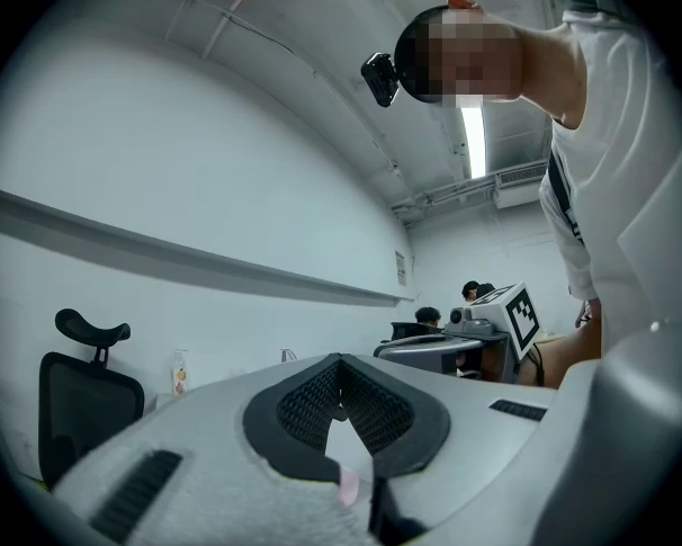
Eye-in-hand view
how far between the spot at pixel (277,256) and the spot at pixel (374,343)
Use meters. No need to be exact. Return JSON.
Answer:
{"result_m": 1.5}
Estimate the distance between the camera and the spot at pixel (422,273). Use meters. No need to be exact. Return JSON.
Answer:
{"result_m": 2.9}
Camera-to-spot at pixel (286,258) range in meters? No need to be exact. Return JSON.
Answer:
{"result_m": 1.0}
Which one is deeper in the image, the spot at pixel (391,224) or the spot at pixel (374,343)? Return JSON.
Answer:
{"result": "spot at pixel (391,224)"}
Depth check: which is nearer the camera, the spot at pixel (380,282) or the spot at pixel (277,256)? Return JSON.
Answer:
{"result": "spot at pixel (277,256)"}
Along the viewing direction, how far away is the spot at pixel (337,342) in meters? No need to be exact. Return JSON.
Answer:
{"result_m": 1.5}
